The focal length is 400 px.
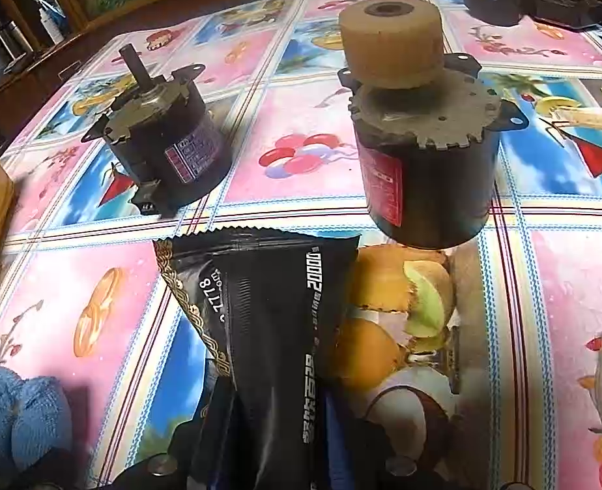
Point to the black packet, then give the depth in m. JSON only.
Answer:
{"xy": [275, 389], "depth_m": 0.100}

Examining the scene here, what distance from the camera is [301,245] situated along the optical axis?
0.137m

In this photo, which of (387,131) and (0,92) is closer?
(387,131)

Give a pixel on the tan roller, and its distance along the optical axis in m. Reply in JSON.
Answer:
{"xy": [392, 47], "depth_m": 0.108}

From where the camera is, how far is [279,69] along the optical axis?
312mm

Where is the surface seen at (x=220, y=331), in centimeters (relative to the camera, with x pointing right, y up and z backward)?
(-2.5, -2.7, -12.2)

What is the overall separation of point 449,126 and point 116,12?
1.466 m

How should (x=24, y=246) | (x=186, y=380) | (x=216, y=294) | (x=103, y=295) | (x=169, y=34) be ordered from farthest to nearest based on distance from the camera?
(x=169, y=34)
(x=24, y=246)
(x=103, y=295)
(x=186, y=380)
(x=216, y=294)

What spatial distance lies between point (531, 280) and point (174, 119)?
0.591 ft

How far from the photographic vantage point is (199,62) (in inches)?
15.12

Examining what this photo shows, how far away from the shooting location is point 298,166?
0.219m

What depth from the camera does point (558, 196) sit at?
0.163 meters

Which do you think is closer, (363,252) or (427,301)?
(427,301)

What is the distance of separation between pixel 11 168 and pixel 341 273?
1.383 feet

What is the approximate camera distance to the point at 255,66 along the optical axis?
330 mm

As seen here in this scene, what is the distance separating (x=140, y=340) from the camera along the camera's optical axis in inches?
6.65

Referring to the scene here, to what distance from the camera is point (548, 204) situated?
0.161 meters

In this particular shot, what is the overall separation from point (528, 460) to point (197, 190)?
202mm

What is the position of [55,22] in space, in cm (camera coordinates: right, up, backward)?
(-92.9, 90.3, -116.9)
